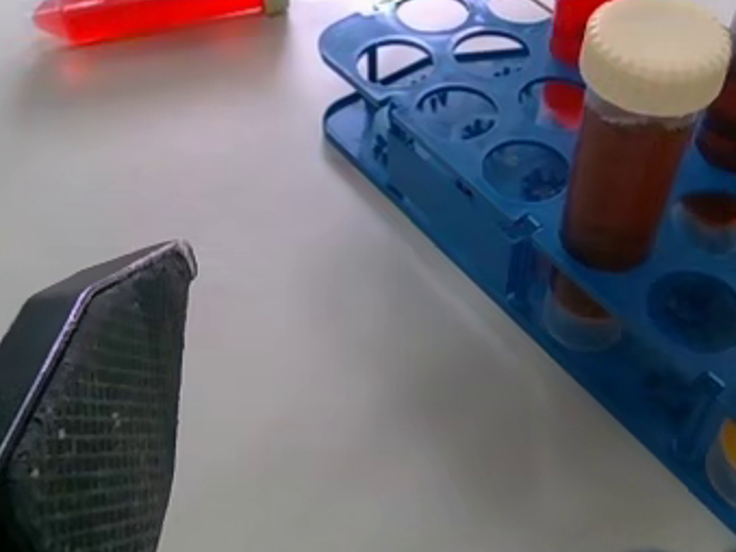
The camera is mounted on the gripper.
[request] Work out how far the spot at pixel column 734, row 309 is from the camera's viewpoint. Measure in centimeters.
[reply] 23.0 centimeters
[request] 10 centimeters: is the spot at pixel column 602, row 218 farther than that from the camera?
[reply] yep
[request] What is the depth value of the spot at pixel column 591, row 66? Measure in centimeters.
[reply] 19.5 centimeters
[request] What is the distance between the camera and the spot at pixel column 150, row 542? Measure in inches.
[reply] 3.3 inches
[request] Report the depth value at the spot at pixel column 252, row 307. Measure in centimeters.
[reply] 29.5 centimeters
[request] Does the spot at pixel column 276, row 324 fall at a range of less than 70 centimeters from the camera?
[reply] yep
